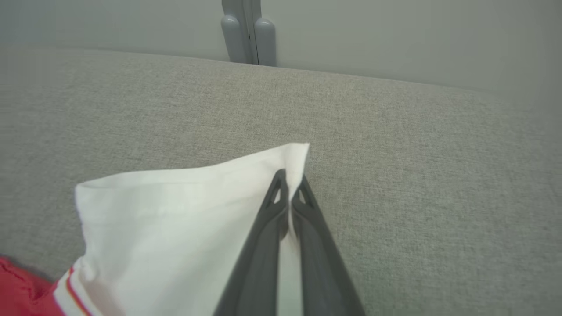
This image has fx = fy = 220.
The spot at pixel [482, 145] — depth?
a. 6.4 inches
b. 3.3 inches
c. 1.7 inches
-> a
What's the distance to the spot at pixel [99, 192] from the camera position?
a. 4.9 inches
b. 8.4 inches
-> a
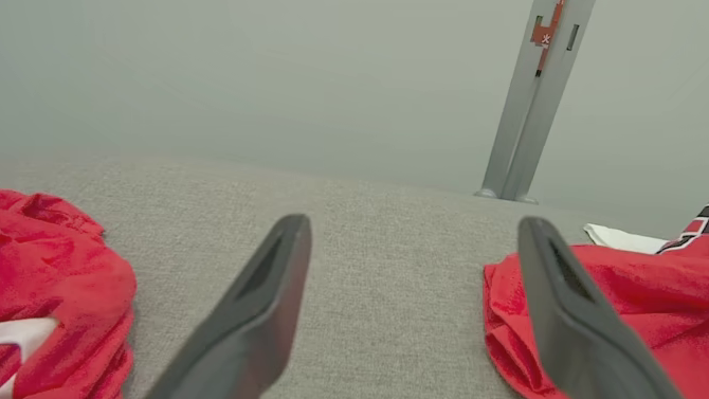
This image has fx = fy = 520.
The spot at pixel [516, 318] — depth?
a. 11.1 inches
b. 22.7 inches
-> a
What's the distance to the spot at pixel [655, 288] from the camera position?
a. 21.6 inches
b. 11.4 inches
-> b
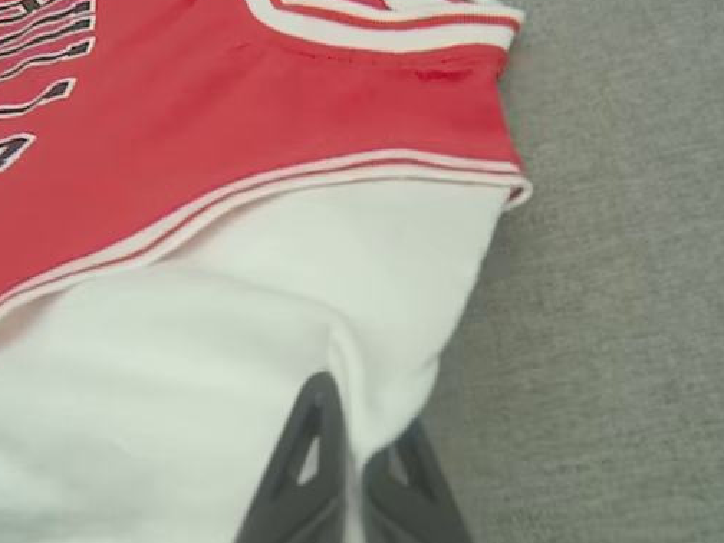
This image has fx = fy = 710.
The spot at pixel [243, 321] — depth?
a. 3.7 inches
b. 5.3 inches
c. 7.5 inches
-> b
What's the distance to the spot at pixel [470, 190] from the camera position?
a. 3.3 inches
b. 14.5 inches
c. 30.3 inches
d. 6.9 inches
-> d
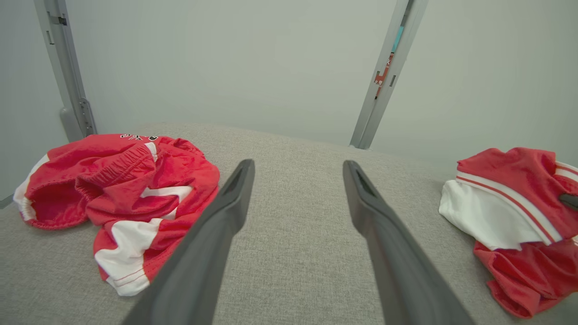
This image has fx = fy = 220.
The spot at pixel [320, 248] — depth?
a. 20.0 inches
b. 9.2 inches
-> b
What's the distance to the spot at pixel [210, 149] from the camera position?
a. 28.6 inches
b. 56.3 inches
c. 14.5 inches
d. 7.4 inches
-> c
